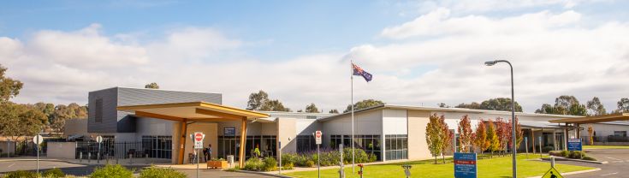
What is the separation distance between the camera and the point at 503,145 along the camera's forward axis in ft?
162

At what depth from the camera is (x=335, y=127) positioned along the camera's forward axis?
48125 mm

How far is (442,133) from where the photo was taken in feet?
131

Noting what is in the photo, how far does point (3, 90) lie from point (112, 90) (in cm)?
1103

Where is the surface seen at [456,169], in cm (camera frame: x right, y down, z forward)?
(604, 340, 2308)

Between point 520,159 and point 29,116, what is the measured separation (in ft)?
169

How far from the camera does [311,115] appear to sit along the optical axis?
53938mm

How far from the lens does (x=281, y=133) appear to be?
147ft

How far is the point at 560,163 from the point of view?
4066cm

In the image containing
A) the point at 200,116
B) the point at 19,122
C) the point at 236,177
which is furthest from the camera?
the point at 19,122

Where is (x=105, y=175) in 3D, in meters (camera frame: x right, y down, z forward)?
(-8.20, 3.41, 21.31)

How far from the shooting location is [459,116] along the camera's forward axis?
53.2 metres

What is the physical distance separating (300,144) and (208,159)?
26.8 feet

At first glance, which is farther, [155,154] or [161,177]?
[155,154]

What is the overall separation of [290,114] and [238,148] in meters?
7.10

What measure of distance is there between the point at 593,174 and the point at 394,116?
16.8m

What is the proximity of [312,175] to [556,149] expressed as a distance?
125 ft

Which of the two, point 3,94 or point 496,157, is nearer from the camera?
point 496,157

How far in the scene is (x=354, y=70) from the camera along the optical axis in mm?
34688

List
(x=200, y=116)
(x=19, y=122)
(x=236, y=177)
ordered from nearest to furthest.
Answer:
(x=236, y=177) < (x=200, y=116) < (x=19, y=122)

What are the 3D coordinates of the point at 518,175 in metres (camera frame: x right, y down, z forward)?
(11.38, 4.80, 30.33)

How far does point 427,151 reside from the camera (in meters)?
48.5

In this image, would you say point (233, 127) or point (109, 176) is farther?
point (233, 127)
